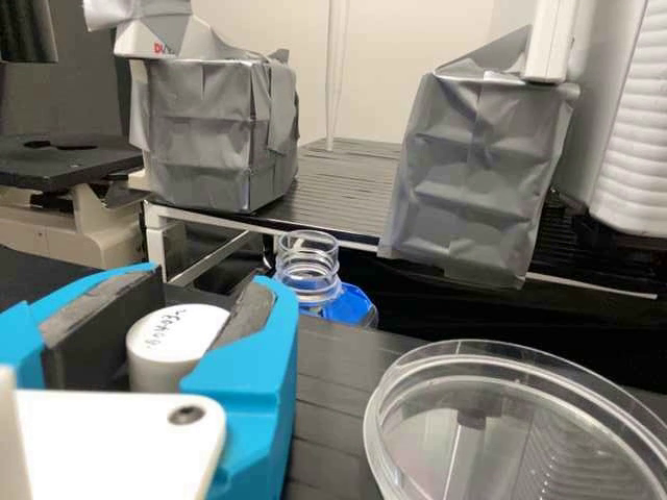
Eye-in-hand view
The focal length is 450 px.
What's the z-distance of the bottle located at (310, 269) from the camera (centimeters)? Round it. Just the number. 26
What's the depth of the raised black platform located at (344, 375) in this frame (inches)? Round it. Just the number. 7
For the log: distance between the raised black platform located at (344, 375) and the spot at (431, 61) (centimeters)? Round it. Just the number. 69
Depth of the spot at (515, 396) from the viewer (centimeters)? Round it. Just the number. 17
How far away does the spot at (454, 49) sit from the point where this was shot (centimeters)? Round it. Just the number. 74
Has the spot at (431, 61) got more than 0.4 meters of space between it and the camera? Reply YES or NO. YES
